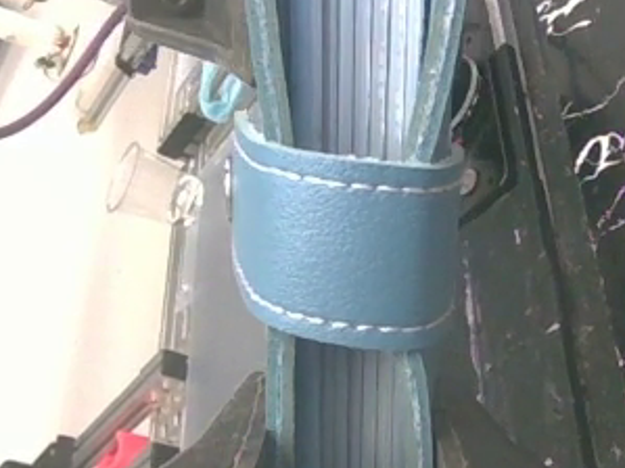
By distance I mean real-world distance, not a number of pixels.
<question>Distance, point [7, 239] to point [126, 331]?</question>
<answer>Approximately 131.2 centimetres</answer>
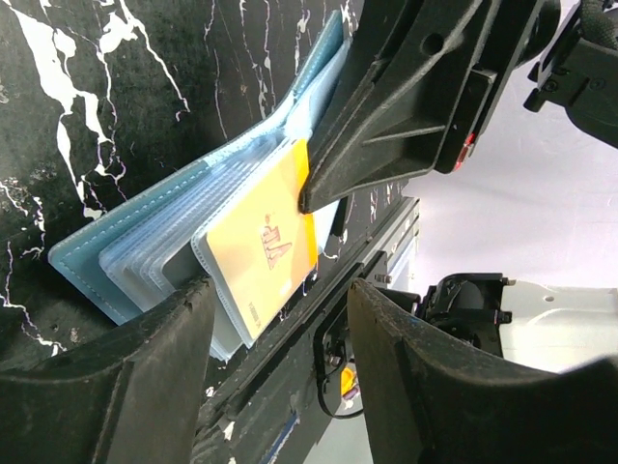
<question>Distance, point [39, 222] to point [600, 187]?</question>
<answer>Approximately 64.1 centimetres</answer>
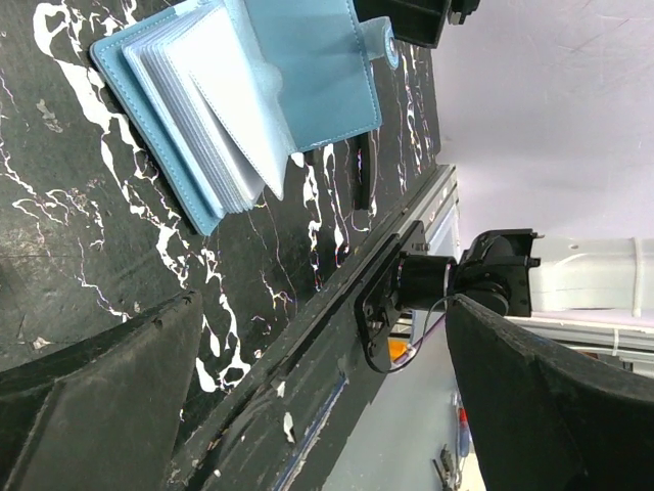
<question>Distance, point [154, 346] to point [229, 157]?</question>
<answer>Approximately 14.0 centimetres</answer>
